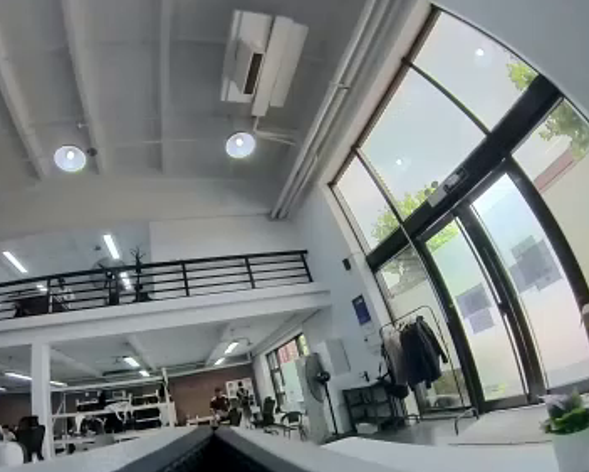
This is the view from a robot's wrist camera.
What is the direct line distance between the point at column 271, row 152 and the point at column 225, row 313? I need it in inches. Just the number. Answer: 147.2
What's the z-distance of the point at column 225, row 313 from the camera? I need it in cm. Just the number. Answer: 405.5
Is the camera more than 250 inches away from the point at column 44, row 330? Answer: No.
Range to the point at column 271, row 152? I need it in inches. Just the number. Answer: 231.6
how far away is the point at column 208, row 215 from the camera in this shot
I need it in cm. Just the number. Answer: 546.6
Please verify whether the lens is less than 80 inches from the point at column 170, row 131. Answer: No.
